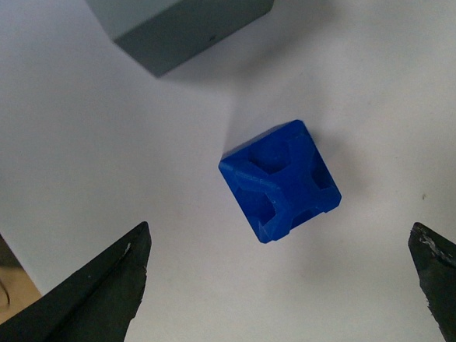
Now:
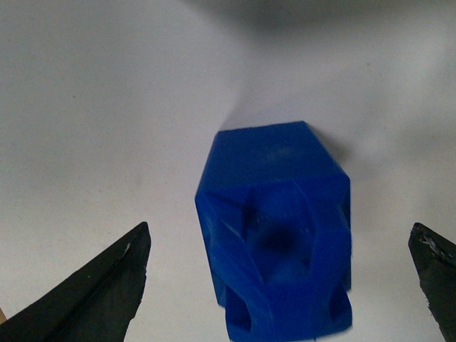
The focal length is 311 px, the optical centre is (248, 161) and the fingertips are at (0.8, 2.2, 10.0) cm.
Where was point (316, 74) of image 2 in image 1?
[271, 91]
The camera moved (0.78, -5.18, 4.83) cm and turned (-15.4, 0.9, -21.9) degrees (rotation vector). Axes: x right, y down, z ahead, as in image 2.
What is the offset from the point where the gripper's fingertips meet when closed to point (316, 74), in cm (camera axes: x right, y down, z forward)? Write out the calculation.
Same point in image 1: (271, 91)
Lens distortion: small
Corrected for the turn = (271, 91) rotated by (15.4, -0.9, 21.9) degrees = (312, 12)
Disparity in y = 12 - 74 = -62 px
Pixels from centre = 12 - 161 = -149 px
Depth = (focal length * move down - pixels from centre * move ahead) / disparity = (311 * (-5.18) - (-149) * 4.83) / (-62) = (-1610.98 - (-719.67)) / (-62) = -891.31 / (-62) = 14.4 cm
Right of the camera = (x - centre x) * depth / focal length = (316 - 248) * 14.4 / 311 = 3.1 cm
Down from the camera = (y - centre y) * depth / focal length = (74 - 161) * 14.4 / 311 = -4.0 cm
From the fingertips = (right, down, depth) - fingertips = (3.1, -4.0, 14.4) - (0.8, 2.2, 10.0) = (2.3, -6.2, 4.4) cm
If I closed now, would that point be between the fingertips? no
